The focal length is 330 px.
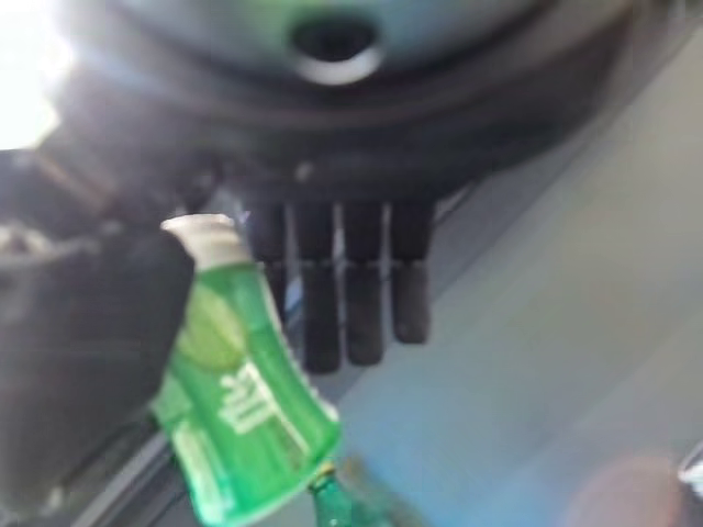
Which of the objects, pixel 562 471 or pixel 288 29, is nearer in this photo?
pixel 288 29

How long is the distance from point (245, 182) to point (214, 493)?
0.077 metres

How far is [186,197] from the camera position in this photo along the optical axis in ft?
0.235

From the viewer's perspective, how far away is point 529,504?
0.905 feet

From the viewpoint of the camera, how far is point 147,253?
0.212 feet

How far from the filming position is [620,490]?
250mm

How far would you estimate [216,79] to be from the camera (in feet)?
0.154

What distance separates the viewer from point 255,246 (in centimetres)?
10.9

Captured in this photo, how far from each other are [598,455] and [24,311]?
1.168 feet

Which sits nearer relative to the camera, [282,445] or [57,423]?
[57,423]

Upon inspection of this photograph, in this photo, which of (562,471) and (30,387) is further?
(562,471)

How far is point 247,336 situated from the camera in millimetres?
86

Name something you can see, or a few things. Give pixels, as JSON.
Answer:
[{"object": "small green bottle", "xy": [236, 406]}]

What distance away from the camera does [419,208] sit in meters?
0.100

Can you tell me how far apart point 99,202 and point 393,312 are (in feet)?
0.285

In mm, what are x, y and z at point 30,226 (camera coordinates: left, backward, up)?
(60, -61, 9)

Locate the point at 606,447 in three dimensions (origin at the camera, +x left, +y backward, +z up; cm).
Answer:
(-20.4, -26.4, -13.7)
